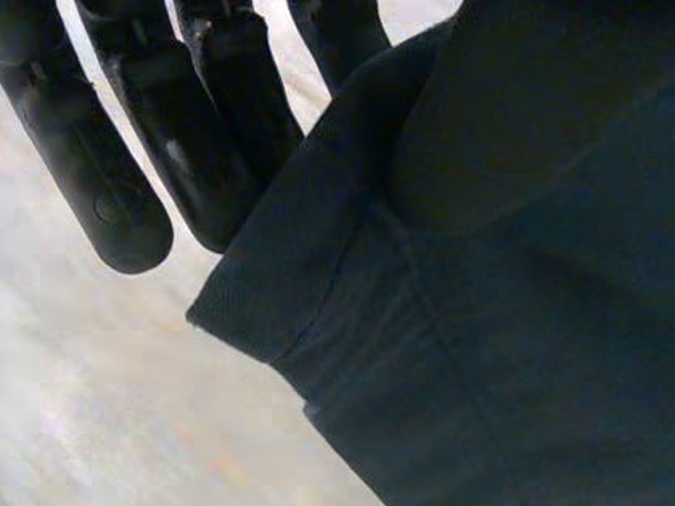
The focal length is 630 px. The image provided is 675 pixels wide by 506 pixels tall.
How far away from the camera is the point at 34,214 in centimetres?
69.4

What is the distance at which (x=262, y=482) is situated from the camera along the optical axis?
56.5 cm

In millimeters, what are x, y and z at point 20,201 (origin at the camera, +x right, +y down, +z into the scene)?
(-366, -59, 703)

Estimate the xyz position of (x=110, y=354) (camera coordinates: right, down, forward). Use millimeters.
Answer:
(-230, 103, 623)

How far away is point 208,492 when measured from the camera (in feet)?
1.859

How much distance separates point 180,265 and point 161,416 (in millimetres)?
154

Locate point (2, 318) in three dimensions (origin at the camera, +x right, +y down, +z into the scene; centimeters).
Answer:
(-36.0, 7.1, 65.3)

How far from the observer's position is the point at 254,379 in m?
0.597

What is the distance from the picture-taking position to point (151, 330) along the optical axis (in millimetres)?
628

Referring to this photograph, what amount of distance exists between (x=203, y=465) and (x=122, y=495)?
82 mm

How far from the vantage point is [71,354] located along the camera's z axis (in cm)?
62.8

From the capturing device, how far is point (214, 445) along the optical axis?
0.581 metres

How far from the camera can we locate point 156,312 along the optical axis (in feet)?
2.080

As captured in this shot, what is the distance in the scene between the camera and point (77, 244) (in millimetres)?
671
